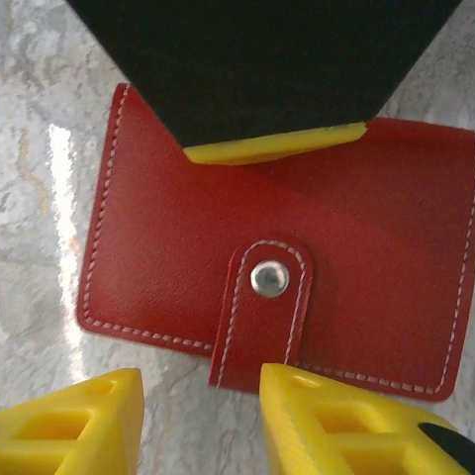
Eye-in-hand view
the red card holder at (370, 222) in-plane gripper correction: 4.5 centimetres to the right, 3.2 centimetres up
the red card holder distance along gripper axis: 2.5 centimetres
